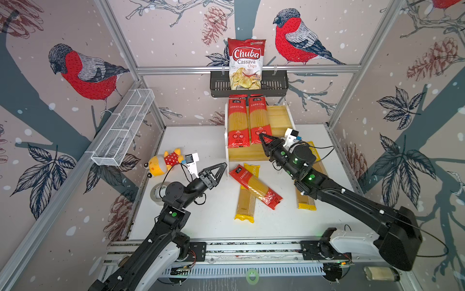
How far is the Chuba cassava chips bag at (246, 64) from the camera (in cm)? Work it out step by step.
Edges: (228, 64), (263, 64)
Physical size ≈ 17.0 cm
Size in pixels = 263 - 228 = 35 px
Focal length ≈ 180 px
Depth = focal length · physical size / size in pixels = 180 · 17.0 / 35 = 87.4 cm
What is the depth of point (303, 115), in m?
1.227
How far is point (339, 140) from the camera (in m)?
1.185
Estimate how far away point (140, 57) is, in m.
0.913
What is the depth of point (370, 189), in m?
0.917
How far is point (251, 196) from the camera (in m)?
0.885
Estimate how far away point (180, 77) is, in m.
1.017
